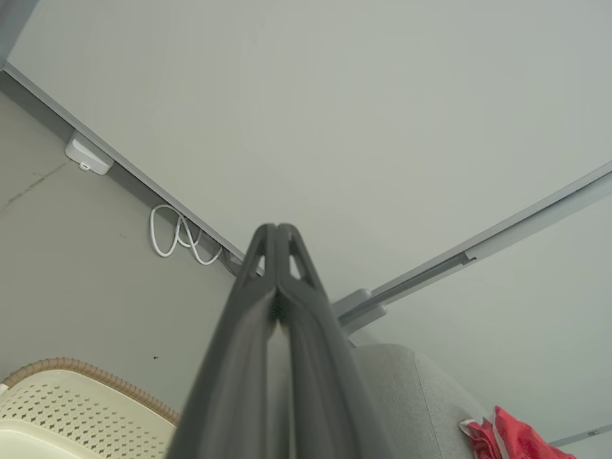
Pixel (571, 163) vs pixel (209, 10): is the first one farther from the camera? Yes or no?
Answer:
Yes
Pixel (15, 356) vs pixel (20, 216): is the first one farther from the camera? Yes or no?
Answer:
No
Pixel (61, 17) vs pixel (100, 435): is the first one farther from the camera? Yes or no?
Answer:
Yes
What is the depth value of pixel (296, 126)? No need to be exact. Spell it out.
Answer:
Sixty-seven centimetres
